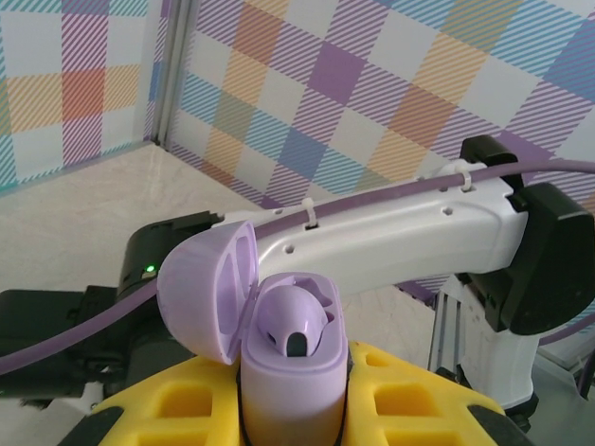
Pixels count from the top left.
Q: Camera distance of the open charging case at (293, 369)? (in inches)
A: 2.5 in.
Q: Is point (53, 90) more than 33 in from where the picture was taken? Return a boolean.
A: False
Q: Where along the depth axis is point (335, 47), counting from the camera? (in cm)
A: 68.0 cm.
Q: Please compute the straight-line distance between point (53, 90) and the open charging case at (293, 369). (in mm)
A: 703 mm.
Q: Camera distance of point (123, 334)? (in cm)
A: 20.1 cm.
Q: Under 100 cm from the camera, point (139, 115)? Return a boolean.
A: True
